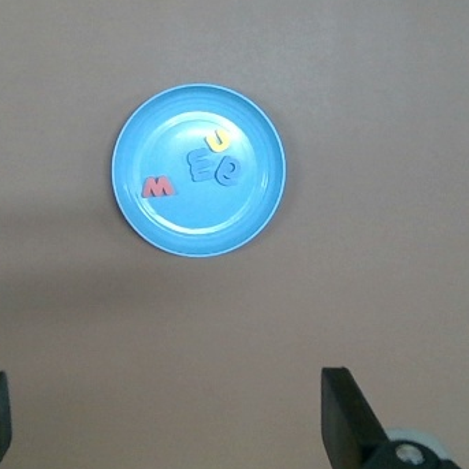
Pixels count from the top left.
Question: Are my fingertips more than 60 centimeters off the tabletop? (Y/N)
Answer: N

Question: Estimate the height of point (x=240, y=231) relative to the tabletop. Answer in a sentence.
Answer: It's 1.6 centimeters up.

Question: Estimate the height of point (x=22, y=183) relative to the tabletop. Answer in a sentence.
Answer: Its height is 0.0 centimeters.

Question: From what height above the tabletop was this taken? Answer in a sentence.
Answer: The camera is at 62.1 centimeters.

